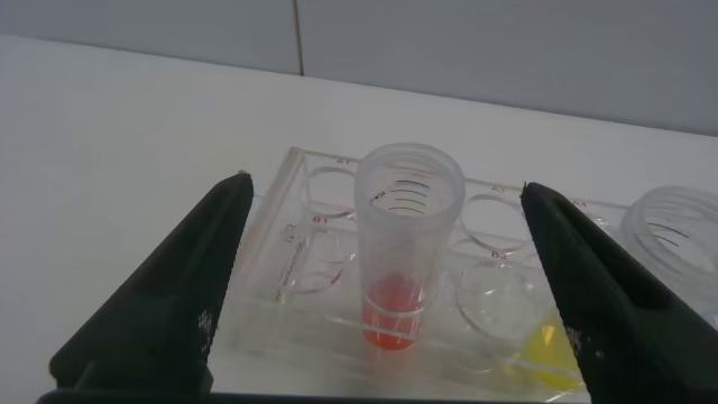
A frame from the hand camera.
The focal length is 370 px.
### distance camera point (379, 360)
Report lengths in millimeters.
183

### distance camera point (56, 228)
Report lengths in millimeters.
230

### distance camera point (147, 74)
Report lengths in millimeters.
351

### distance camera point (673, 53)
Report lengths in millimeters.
271

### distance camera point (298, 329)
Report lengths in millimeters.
192

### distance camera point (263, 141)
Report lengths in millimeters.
292

